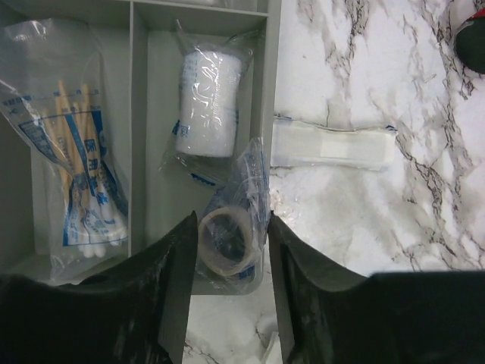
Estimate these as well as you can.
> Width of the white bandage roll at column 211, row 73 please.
around 2.9cm
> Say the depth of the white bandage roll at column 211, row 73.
around 14.9cm
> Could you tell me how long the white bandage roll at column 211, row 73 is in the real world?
around 5.2cm
